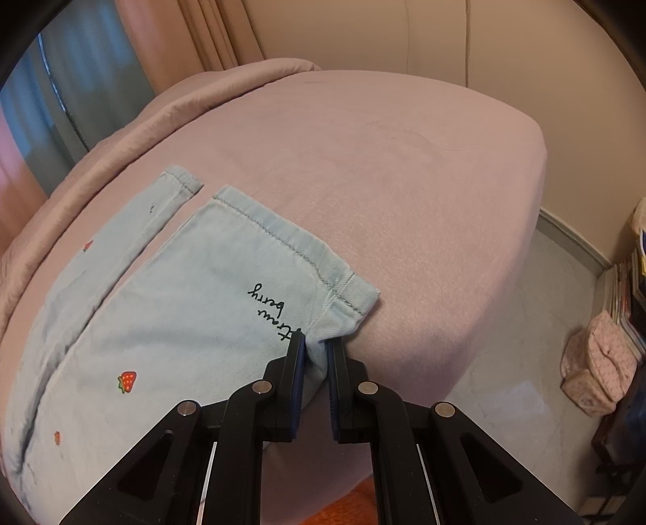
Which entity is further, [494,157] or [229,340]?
[494,157]

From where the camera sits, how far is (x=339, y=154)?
195 mm

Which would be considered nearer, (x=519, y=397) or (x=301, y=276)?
(x=301, y=276)

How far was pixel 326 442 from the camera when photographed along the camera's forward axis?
0.086 meters

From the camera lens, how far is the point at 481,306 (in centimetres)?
10.4

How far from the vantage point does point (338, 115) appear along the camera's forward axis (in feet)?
0.826

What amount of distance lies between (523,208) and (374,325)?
0.144 metres

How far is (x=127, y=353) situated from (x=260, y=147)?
234mm

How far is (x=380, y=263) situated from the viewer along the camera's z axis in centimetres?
12.6

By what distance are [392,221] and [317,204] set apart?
5.2cm

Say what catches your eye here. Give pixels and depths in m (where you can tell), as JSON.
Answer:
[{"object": "small pink bag", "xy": [597, 371]}, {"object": "stitched hem", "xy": [282, 238], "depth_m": 0.137}]

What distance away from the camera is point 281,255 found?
0.132 meters

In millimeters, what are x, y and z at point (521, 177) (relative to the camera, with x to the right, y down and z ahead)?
(169, -85, 147)

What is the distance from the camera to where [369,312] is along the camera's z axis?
0.113 m

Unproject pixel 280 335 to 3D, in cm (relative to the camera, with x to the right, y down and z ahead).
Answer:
(-1.9, 2.7, 11.2)

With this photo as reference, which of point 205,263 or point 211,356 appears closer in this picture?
point 211,356

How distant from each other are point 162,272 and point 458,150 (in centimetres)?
25.8

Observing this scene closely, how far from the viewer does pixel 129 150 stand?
411mm
